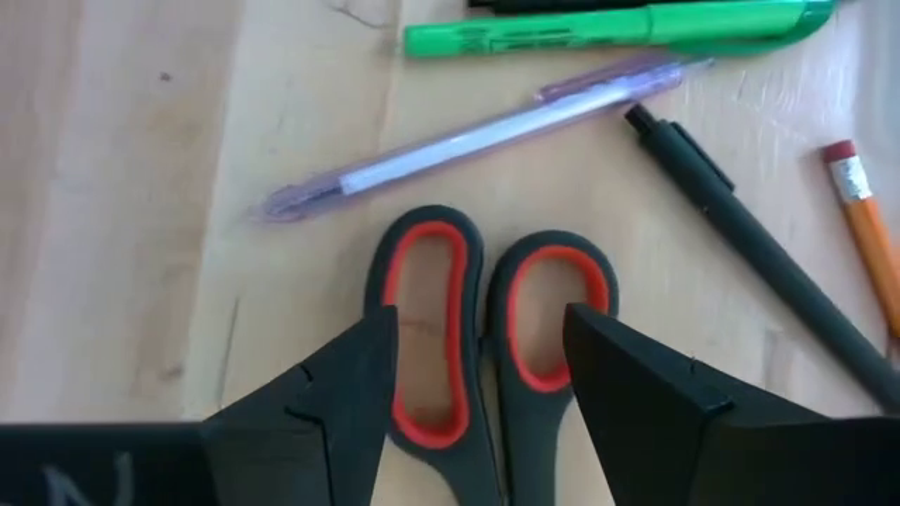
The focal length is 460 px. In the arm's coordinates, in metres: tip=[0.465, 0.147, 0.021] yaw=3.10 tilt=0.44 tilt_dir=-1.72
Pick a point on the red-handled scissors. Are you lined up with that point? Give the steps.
Red-handled scissors: pixel (502, 335)
Spot straight below the gripper: (484, 324)
Offset right in the image: about 0.005 m
Offset up in the image: about -0.003 m
Image right, in the arm's axes = (cos(yaw), sin(yaw)) = (cos(3.10), sin(3.10)) = (-0.999, 0.042)
Image up, in the arm's axes = (-sin(yaw), cos(yaw)) = (-0.042, -0.999)
Move = offset right * image right + offset up * image up = 0.005 * (-0.999, 0.042) + (-0.003) * (-0.042, -0.999) = (-0.005, 0.003) m
Target = tip + move = (0.465, 0.147) + (-0.005, 0.003) = (0.460, 0.150) m
Distance to move = sqrt((-0.005)^2 + 0.003^2) = 0.006 m
Lined up (within 0.02 m)? 0.006 < 0.02, so yes
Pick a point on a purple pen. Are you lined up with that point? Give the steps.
Purple pen: pixel (478, 134)
Spot straight below the gripper: (484, 324)
Offset right in the image: about -0.001 m
Offset up in the image: about 0.054 m
Image right, in the arm's axes = (cos(yaw), sin(yaw)) = (cos(3.10), sin(3.10)) = (-0.999, 0.042)
Image up, in the arm's axes = (-sin(yaw), cos(yaw)) = (-0.042, -0.999)
Move = offset right * image right + offset up * image up = -0.001 * (-0.999, 0.042) + 0.054 * (-0.042, -0.999) = (-0.001, -0.054) m
Target = tip + move = (0.465, 0.147) + (-0.001, -0.054) = (0.464, 0.093) m
Distance to move = sqrt((-0.001)^2 + (-0.054)^2) = 0.054 m
Lined up (within 0.02 m)? 0.054 >= 0.02, so no
